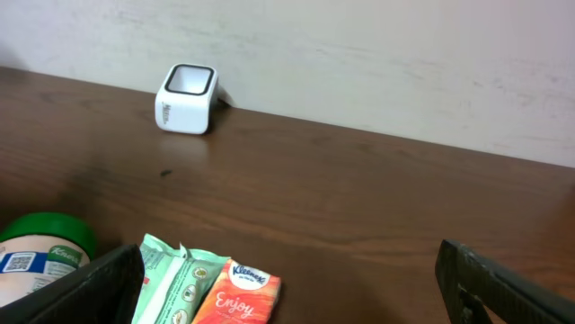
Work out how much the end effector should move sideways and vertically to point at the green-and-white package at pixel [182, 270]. 8.3 centimeters to the left; 10.7 centimeters down
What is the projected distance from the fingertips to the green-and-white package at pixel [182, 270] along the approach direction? roughly 10.4 centimeters
